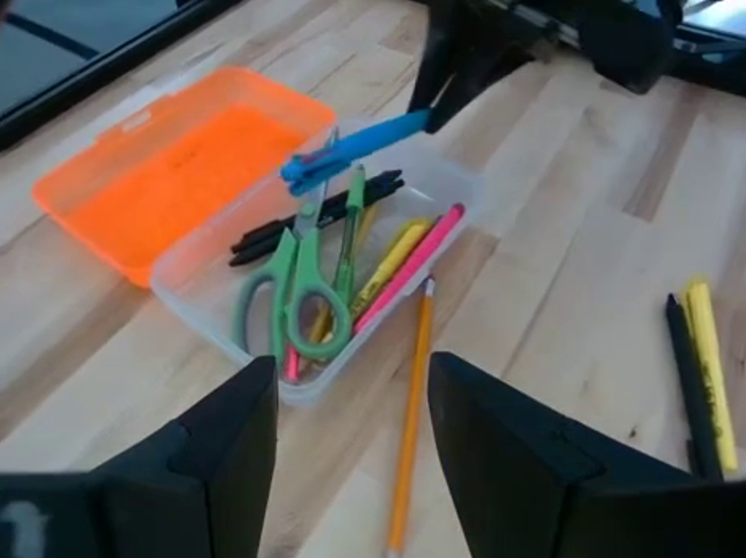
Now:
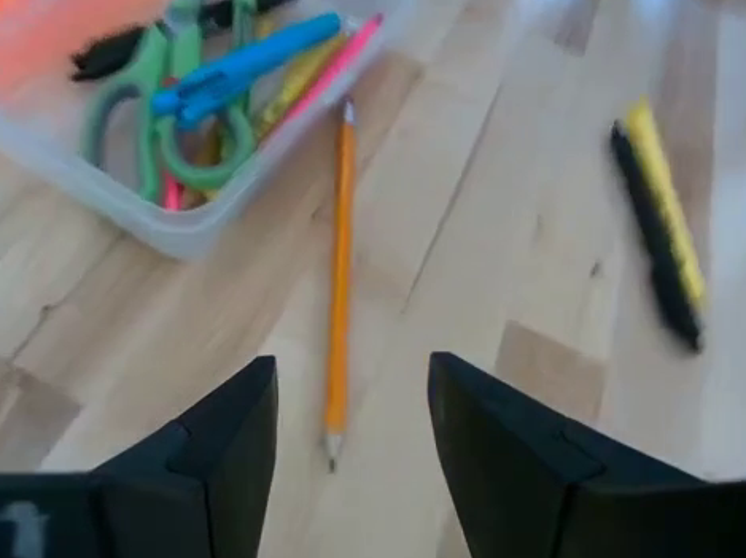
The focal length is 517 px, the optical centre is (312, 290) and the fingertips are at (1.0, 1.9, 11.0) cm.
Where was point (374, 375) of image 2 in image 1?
[430, 508]
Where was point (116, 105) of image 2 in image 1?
[258, 287]
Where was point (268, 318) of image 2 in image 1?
[353, 456]
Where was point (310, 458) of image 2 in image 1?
out of view
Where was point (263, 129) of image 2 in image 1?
[361, 307]
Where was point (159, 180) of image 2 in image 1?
[284, 349]
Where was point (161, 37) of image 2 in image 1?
[292, 238]
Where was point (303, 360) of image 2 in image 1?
[376, 492]
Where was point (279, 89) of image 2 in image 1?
[376, 272]
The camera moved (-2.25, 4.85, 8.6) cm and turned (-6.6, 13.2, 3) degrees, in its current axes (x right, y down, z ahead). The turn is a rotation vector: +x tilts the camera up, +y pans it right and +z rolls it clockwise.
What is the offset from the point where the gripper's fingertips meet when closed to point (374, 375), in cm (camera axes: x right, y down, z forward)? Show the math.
In image 1: (430, 508)
Lens distortion: small
Corrected for the turn = (430, 508) rotated by (6.6, -13.2, -3) degrees = (316, 433)
Parallax in x = 316 - 374 = -58 px
Pixels from centre = 316 - 312 = 4 px
Depth = (focal length * move right - pixels from centre * move ahead) / parallax = (517 * (-2.25) - 4 * 8.6) / (-58) = (-1163.25 - 34.4) / (-58) = -1197.65 / (-58) = 20.6 cm
Right of the camera = (x - centre x) * depth / focal length = (374 - 312) * 20.6 / 517 = 2.5 cm
Down from the camera = (y - centre y) * depth / focal length = (375 - 290) * 20.6 / 517 = 3.4 cm
From the fingertips = (right, down, depth) - fingertips = (2.5, 3.4, 20.6) - (1.0, 1.9, 11.0) = (1.5, 1.5, 9.6) cm
Between the fingers? no
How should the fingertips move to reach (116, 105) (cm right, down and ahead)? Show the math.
In image 1: (258, 287)
Lens distortion: small
Corrected for the turn = (258, 287) rotated by (6.6, -13.2, -3) degrees = (130, 231)
Parallax in y = 231 - 105 = 126 px
Pixels from centre = 231 - 290 = -59 px
Depth = (focal length * move down - pixels from centre * move ahead) / parallax = (517 * 4.85 - (-59) * 8.6) / 126 = (2507.45 - (-507.4)) / 126 = 3014.85 / 126 = 23.9 cm
Right of the camera = (x - centre x) * depth / focal length = (116 - 312) * 23.9 / 517 = -9.1 cm
Down from the camera = (y - centre y) * depth / focal length = (105 - 290) * 23.9 / 517 = -8.6 cm
From the fingertips = (right, down, depth) - fingertips = (-9.1, -8.6, 23.9) - (1.0, 1.9, 11.0) = (-10.1, -10.5, 12.9) cm
Between the fingers? no
